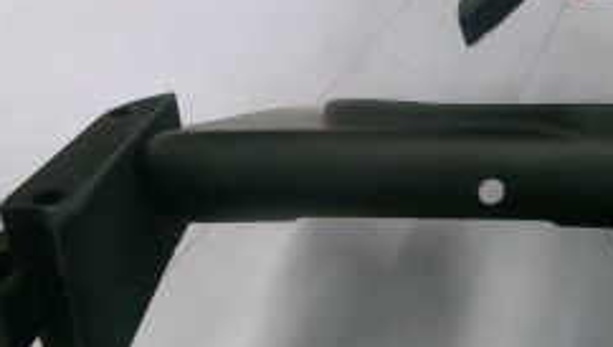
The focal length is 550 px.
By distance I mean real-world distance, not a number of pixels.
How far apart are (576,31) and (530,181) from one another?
14.39 inches

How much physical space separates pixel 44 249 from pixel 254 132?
3.3 centimetres

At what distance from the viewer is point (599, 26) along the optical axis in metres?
0.396

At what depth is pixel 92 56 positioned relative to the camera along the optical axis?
27.7 cm

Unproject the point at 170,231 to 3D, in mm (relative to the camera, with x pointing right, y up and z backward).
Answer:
(-24, -10, -101)

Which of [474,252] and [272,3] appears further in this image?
[272,3]

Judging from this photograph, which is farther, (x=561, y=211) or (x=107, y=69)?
(x=107, y=69)

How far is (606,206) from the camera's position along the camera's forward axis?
75 millimetres

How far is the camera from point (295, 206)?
0.276 feet

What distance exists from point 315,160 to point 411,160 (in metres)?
0.014

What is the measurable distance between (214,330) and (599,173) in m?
0.168

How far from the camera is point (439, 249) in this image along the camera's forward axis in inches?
9.94

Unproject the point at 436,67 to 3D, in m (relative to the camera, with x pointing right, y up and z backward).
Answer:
(0.080, 0.065, -0.327)

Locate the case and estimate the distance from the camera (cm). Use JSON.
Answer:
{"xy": [426, 176], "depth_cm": 7.8}

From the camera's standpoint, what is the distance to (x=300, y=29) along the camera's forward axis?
1.046ft

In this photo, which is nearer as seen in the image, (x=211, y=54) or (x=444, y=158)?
(x=444, y=158)

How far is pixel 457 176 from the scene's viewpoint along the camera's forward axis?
0.254ft

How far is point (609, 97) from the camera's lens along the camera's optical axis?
1.142 feet
